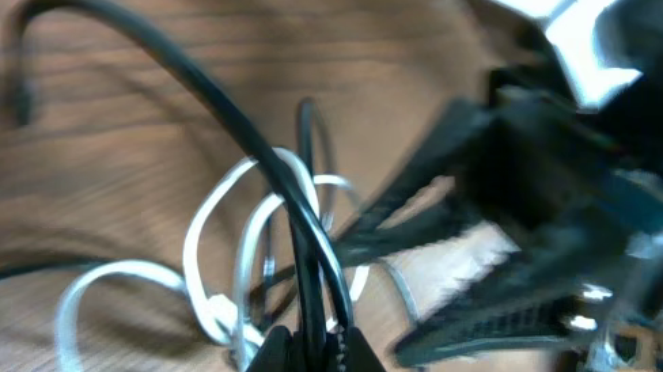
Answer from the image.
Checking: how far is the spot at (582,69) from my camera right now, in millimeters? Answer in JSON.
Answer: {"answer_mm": 104}
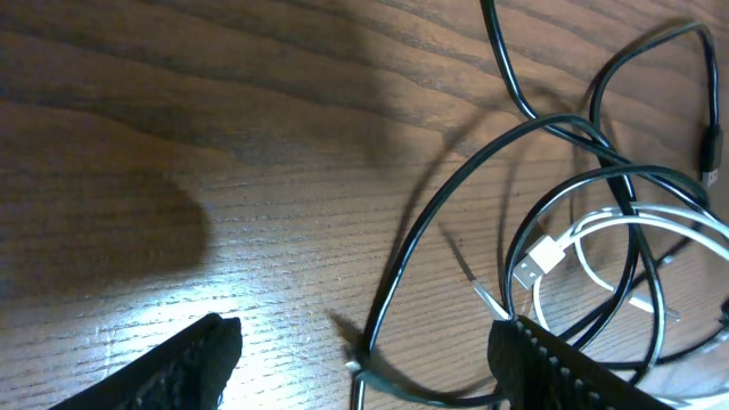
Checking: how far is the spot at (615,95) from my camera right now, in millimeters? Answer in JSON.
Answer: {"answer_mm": 200}
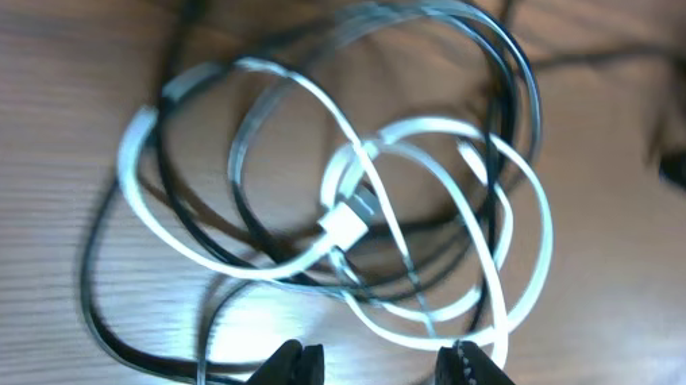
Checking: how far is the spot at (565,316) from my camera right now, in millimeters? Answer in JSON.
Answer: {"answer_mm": 243}
